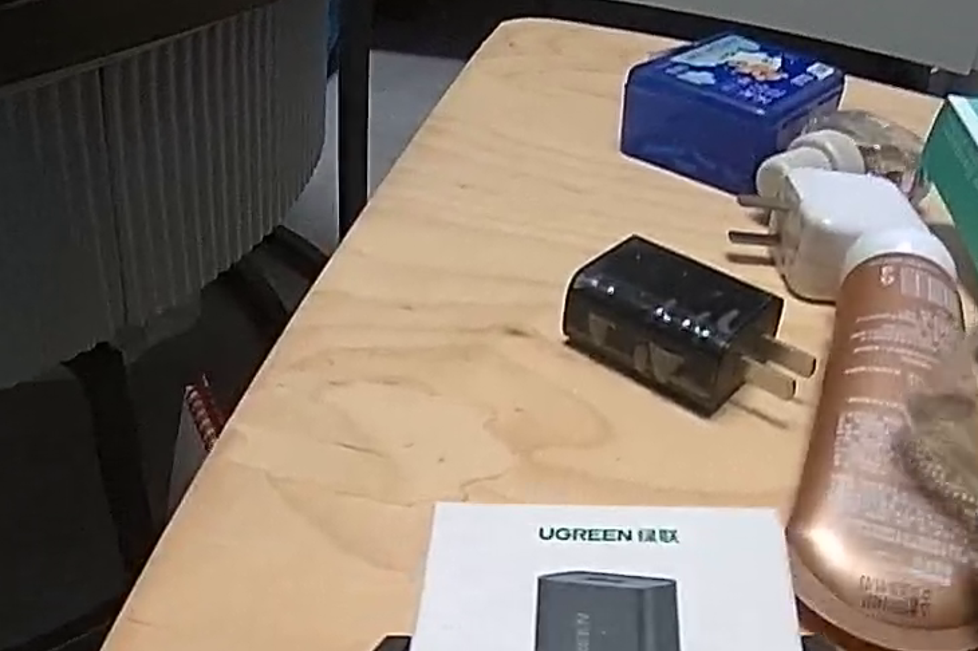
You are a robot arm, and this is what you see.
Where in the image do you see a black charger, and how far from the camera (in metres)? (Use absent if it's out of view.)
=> 673,323, 0.222 m
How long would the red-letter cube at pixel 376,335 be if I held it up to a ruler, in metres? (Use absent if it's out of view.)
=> absent
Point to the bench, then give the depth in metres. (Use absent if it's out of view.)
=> 398,403, 0.213 m
